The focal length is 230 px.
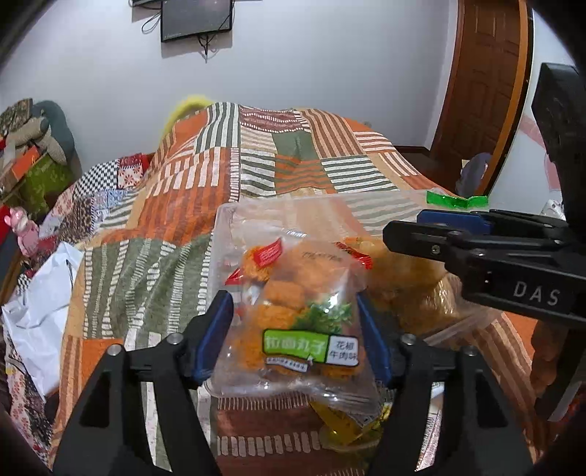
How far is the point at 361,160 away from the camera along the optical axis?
0.501m

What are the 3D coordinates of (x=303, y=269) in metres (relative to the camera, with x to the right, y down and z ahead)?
(0.004, 0.015, 0.101)

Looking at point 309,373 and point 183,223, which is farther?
point 183,223

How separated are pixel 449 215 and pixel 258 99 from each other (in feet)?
4.701

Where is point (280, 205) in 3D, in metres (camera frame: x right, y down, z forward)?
(-0.012, -0.028, 0.202)

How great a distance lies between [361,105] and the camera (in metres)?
1.466

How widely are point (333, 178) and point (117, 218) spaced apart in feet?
1.492

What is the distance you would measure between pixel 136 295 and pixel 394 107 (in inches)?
81.02

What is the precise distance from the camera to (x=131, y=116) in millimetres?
960

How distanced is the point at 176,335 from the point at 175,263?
0.162m

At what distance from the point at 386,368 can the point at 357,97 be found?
1791 mm

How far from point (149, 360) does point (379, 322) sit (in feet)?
0.300

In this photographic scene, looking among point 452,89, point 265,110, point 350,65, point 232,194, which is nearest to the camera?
point 232,194

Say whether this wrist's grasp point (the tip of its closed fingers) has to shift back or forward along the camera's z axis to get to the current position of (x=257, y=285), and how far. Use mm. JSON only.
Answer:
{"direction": "back", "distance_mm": 21}

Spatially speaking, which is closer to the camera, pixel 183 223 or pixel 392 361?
pixel 392 361

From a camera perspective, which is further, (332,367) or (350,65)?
(350,65)

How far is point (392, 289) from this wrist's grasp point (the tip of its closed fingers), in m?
0.066

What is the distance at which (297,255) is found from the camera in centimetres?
10.7

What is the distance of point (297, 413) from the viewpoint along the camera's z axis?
129 mm

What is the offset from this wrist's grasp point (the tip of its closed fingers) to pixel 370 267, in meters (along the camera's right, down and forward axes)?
(0.052, -0.014, 0.014)

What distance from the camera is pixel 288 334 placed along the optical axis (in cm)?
8.7

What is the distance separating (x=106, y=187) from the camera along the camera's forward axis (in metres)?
0.602

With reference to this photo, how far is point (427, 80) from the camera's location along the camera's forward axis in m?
1.385

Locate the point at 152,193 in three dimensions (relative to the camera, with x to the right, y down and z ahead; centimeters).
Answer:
(-27.3, -8.3, 36.7)

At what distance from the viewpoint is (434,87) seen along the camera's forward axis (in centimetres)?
145.2

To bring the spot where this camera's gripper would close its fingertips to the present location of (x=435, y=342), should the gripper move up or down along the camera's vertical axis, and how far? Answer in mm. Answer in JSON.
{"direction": "down", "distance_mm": 27}

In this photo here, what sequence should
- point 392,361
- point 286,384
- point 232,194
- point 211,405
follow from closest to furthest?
point 392,361 → point 286,384 → point 211,405 → point 232,194
